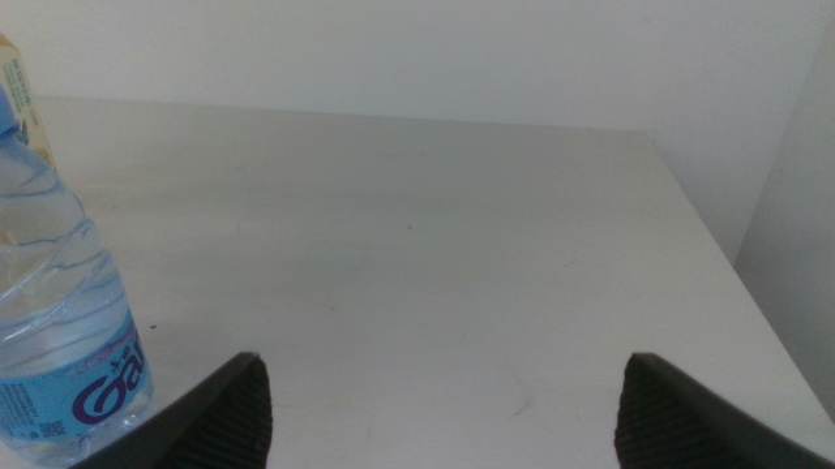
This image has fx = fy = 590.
how far forward must the claw go to be level with the bottle
A: 10 cm B: 29 cm C: 49 cm D: 17 cm
=> A
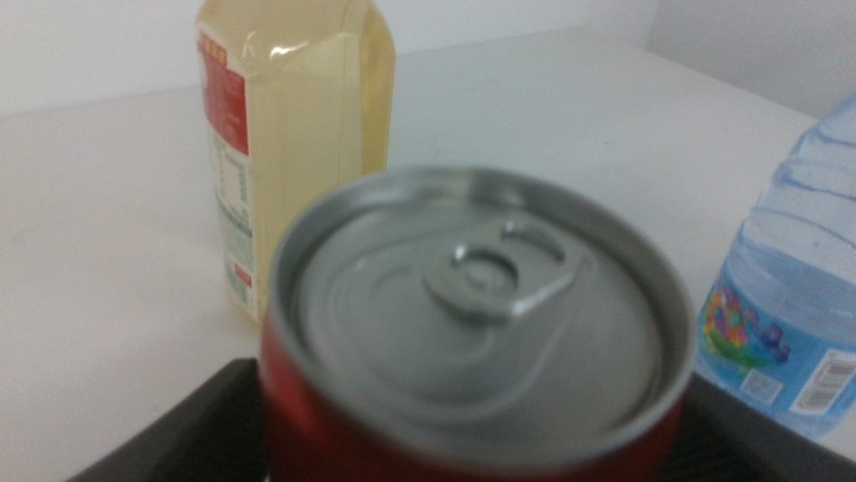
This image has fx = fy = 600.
how far forward must the claw go to be level with the can
A: 2 cm B: 4 cm C: 7 cm D: 15 cm
=> B
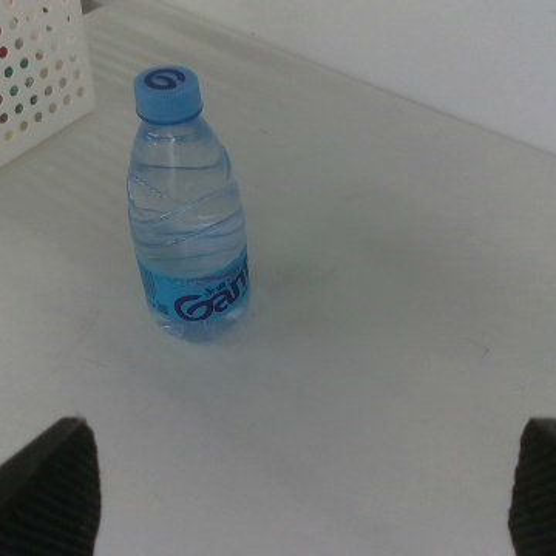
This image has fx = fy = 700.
how far forward must the claw go to be level with the bottle
A: 15 cm B: 9 cm C: 24 cm
=> C
